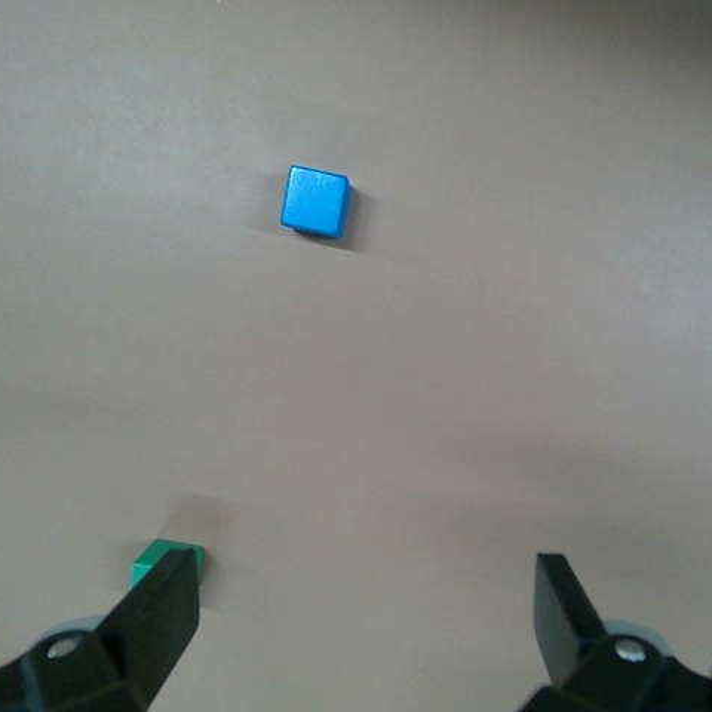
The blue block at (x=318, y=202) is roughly 6cm across.
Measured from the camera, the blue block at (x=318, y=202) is 49cm away.
